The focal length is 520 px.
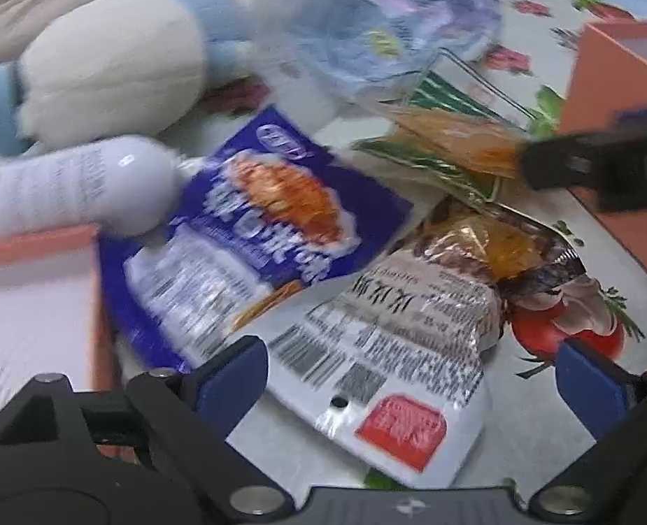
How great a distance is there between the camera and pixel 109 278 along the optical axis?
0.251 m

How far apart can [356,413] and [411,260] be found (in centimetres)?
8.2

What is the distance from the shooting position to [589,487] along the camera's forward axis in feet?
0.195

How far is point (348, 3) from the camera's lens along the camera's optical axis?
0.416 m

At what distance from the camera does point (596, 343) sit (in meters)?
0.255

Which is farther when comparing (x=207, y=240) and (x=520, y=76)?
(x=520, y=76)

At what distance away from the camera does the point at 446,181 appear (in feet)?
0.998

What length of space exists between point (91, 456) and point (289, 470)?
0.532ft

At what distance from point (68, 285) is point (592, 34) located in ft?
1.147

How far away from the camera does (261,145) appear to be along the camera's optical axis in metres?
0.315

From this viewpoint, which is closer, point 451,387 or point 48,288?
point 451,387

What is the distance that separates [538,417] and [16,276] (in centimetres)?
29.6

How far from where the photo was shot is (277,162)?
31.0 centimetres

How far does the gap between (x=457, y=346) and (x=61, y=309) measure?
0.212m

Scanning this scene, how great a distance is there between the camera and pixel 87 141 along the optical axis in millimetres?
293

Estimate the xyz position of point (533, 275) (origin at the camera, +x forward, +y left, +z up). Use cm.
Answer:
(25.7, -10.8, -0.8)

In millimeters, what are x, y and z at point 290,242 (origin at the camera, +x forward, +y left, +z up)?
(291, 18, 11)

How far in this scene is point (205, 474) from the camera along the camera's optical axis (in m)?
0.070

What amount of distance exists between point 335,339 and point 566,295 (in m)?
0.139

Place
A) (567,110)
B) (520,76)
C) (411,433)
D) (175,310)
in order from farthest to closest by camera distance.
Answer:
(520,76) → (567,110) → (175,310) → (411,433)

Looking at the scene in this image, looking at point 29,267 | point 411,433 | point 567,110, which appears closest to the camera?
point 411,433

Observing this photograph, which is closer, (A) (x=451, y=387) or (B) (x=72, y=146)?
(A) (x=451, y=387)

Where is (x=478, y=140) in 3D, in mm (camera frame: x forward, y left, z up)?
(315, -97, 77)
